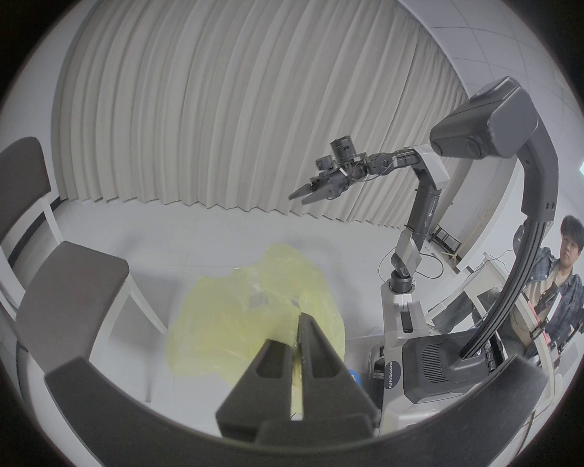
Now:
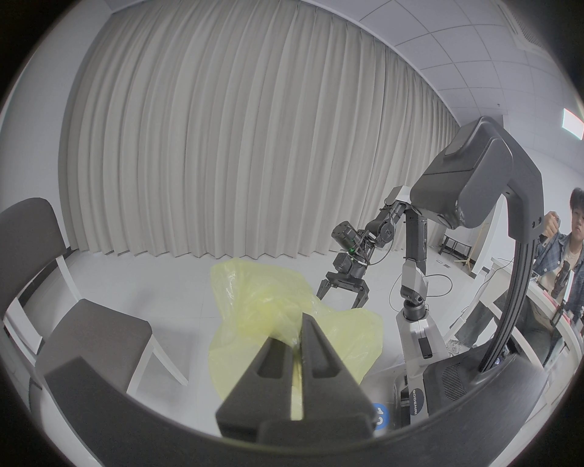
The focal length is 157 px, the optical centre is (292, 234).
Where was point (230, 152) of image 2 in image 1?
[233, 97]
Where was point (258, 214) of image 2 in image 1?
[255, 165]
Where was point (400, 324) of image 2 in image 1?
[384, 294]
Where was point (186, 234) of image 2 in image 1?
[177, 181]
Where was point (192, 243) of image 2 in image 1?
[183, 190]
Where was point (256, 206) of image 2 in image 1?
[254, 157]
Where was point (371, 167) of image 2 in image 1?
[380, 137]
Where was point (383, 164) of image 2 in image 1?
[393, 137]
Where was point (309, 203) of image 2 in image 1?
[310, 162]
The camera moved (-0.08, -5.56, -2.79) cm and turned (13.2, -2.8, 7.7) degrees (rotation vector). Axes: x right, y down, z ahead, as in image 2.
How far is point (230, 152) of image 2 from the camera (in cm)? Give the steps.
In image 1: (233, 97)
Lens distortion: too large to triangulate
Estimated depth ≈ 116.7 cm
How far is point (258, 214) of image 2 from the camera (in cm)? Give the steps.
In image 1: (255, 165)
Lens distortion: small
With the camera's turn undone = (255, 165) rotated by (-13.2, 2.8, -7.7) degrees = (259, 210)
Parallax in y = 210 - 214 = -4 px, too small to triangulate
Estimated depth ≈ 137.3 cm
